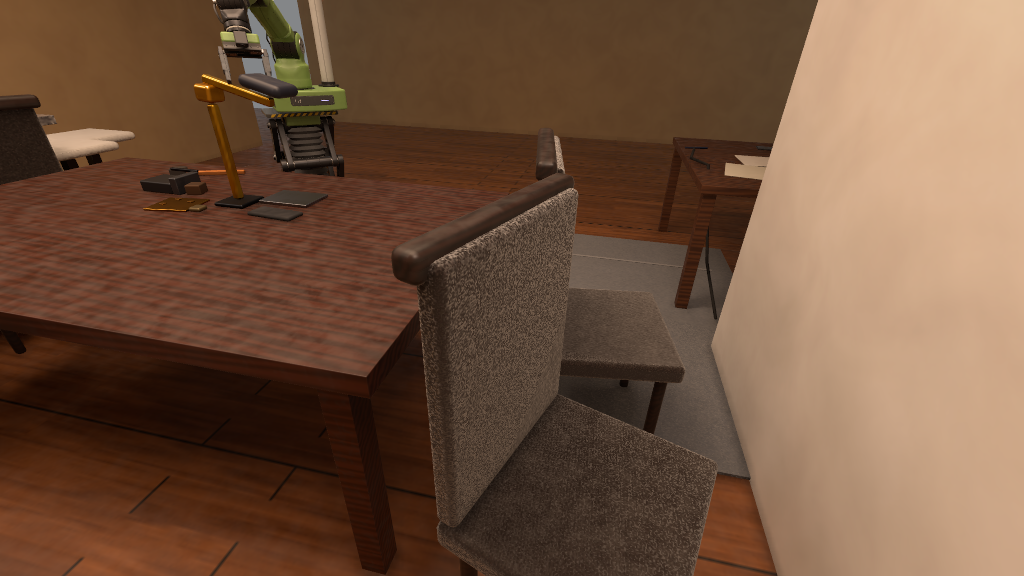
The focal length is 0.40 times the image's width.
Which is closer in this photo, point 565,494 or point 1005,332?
point 1005,332

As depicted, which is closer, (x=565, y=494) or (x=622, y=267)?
(x=565, y=494)

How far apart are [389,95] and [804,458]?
24.876ft

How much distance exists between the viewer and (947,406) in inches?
28.21

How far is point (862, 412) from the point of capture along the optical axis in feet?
3.035

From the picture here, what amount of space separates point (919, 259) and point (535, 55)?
657.2 centimetres

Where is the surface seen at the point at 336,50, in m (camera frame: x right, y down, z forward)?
(-2.838, -3.841, 7.017)

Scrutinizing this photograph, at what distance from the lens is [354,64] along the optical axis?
7.061 meters

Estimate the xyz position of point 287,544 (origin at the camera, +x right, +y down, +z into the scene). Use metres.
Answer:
(-0.633, 0.723, 1.223)

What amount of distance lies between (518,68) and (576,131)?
1.282 m

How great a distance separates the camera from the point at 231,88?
126.4cm

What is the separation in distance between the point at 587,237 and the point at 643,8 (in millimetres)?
4502

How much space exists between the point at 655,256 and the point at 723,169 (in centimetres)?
78.2

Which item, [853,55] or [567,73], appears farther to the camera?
[567,73]

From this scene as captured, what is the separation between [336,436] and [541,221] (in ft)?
2.050

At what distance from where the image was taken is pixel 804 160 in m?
1.351

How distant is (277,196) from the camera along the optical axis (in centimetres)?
151.6

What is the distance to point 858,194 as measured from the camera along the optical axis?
1043mm

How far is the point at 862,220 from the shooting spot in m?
1.014

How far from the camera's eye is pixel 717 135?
6.414 meters

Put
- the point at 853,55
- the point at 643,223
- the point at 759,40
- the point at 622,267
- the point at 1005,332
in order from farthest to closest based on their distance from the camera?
1. the point at 759,40
2. the point at 643,223
3. the point at 622,267
4. the point at 853,55
5. the point at 1005,332

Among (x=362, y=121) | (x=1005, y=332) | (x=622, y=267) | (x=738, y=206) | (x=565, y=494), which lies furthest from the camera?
(x=362, y=121)

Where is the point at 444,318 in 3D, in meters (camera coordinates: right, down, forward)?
(-0.091, 0.041, 0.582)
